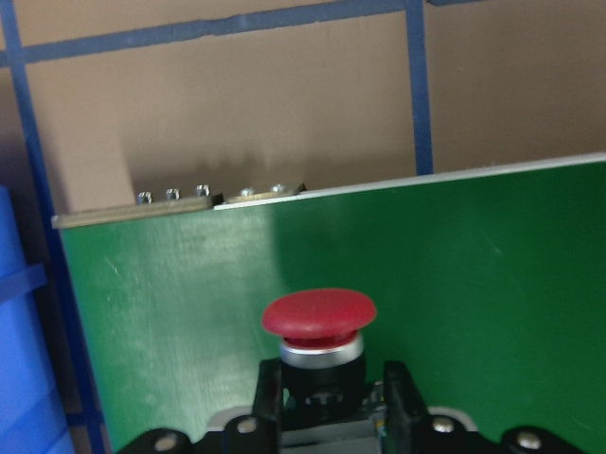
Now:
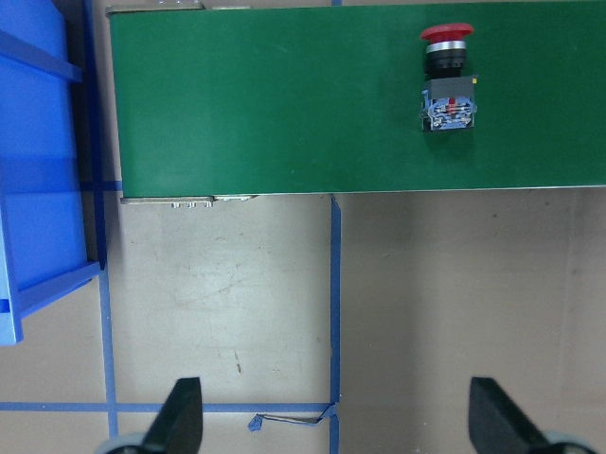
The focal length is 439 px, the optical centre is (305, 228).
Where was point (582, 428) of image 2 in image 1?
out of view
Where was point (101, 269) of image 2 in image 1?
out of view
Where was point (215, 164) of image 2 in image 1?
hidden
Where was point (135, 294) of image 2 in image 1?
out of view
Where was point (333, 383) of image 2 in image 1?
out of view
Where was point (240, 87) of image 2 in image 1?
hidden
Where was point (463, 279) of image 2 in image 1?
out of view
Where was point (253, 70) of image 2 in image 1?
hidden
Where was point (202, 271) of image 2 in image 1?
out of view
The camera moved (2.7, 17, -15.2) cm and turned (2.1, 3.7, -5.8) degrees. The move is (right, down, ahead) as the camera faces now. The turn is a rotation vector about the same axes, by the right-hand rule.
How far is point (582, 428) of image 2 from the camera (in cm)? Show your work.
Same point in image 1: out of view, so can't triangulate
Depth by eye ~ 47.4 cm
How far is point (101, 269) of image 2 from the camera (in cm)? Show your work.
Same point in image 1: out of view, so can't triangulate
Depth by eye ~ 45.4 cm
